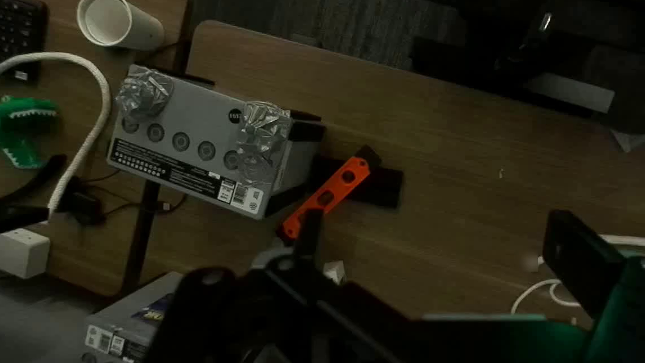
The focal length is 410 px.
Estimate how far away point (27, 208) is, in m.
0.678
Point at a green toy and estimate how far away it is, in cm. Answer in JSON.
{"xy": [18, 107], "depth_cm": 72.8}
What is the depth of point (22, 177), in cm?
80.7
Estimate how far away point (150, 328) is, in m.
0.607
